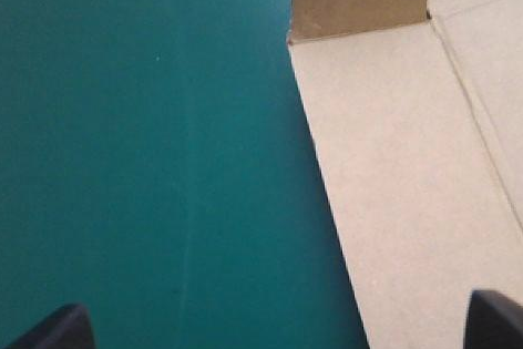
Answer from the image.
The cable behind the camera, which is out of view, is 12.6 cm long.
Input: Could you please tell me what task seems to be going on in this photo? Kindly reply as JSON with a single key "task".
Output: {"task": "possibly approaching or handling a cardboard box on a green surface"}
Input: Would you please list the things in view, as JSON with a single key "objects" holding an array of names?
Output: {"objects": ["cardboard box", "dark green surface", "dark gripper fingers"]}
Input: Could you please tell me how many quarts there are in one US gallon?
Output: Four quarts.
Input: To center the gripper on the box at (454, 198), go left or right?
Output: Right
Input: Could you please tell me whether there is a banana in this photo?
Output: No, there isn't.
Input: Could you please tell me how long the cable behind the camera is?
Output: The cable is 12.6 cm long.
